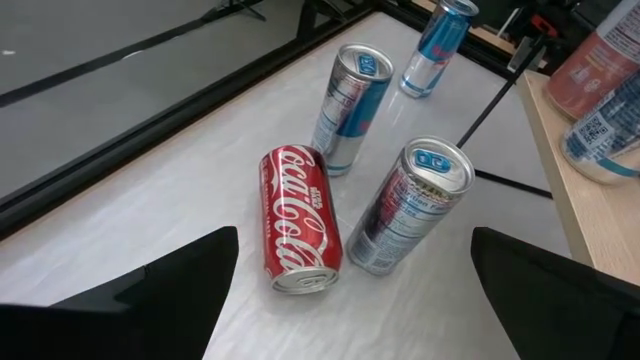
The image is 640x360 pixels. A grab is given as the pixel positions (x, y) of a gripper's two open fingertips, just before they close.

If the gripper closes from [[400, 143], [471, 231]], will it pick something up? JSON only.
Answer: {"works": true}

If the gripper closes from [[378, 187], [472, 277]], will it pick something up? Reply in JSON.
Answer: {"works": false, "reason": "slips"}

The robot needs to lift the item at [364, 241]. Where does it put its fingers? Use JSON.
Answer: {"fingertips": [[379, 159], [460, 220]]}

